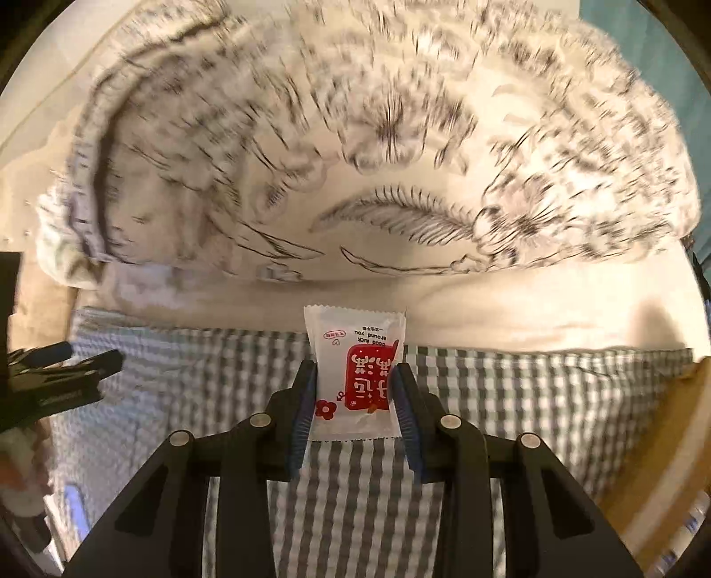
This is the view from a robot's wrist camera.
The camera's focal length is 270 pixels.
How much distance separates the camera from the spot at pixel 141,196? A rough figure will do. 0.20 m
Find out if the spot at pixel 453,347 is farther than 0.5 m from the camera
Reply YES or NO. NO
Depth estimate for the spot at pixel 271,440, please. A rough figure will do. 0.07 m
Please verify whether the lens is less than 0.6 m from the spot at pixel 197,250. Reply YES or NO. YES
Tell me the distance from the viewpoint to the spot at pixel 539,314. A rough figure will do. 0.21 m
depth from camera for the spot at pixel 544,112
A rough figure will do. 0.15 m
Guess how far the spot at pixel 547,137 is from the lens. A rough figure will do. 0.15 m
